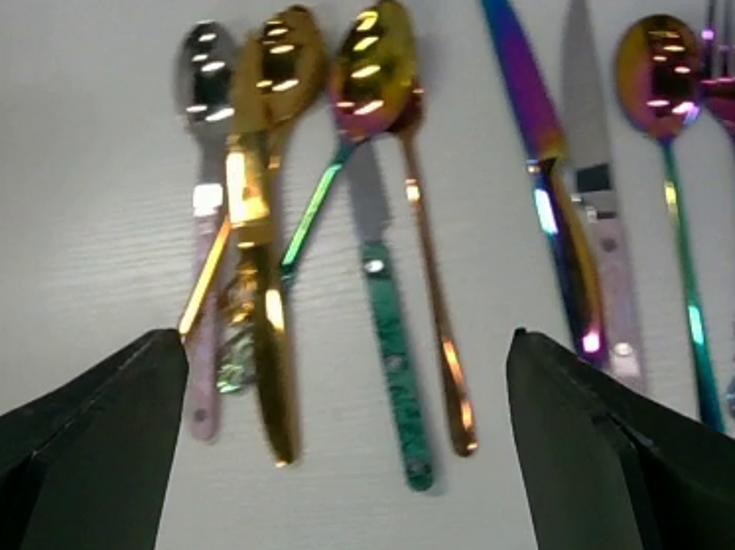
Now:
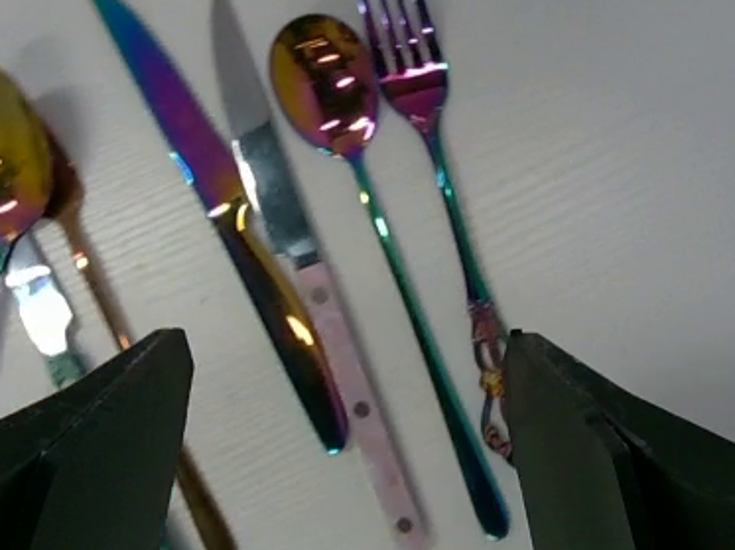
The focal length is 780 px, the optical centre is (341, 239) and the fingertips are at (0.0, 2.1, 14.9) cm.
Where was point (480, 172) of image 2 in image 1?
out of view
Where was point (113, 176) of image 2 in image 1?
[456, 110]
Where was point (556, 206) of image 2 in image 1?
out of view
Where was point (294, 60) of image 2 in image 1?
[644, 43]
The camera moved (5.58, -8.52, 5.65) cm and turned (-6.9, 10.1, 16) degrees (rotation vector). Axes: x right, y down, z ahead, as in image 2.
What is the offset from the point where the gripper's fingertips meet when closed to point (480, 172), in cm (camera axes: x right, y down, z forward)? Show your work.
In image 1: out of view, so can't triangulate
Depth ≈ 29.8 cm
Right of the camera = (x − centre x) × depth / focal length = (480 − 341) × 29.8 / 780 = 5.3 cm
Down from the camera = (y − centre y) × depth / focal length = (172 − 239) × 29.8 / 780 = -2.6 cm
Offset = (right, down, depth) − fingertips = (5.3, -2.6, 29.8) − (0.0, 2.1, 14.9) = (5.3, -4.7, 14.9) cm
Between the fingers? no
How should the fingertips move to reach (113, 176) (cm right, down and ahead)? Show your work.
In image 1: (456, 110)
Lens distortion: small
Corrected for the turn = (456, 110) rotated by (6.9, -10.1, -16) degrees = (266, 5)
Disparity in y = 5 − 176 = -171 px
Pixels from centre = 5 − 239 = -234 px
Depth = (focal length × move down − pixels from centre × move ahead) / disparity = (780 × (-8.52) − (-234) × 5.65) / (-171) = (-6645.6 − (-1322.1)) / (-171) = -5323.5 / (-171) = 31.1 cm
Right of the camera = (x − centre x) × depth / focal length = (113 − 341) × 31.1 / 780 = -9.1 cm
Down from the camera = (y − centre y) × depth / focal length = (176 − 239) × 31.1 / 780 = -2.5 cm
Offset = (right, down, depth) − fingertips = (-9.1, -2.5, 31.1) − (0.0, 2.1, 14.9) = (-9.1, -4.6, 16.2) cm
Between the fingers? no
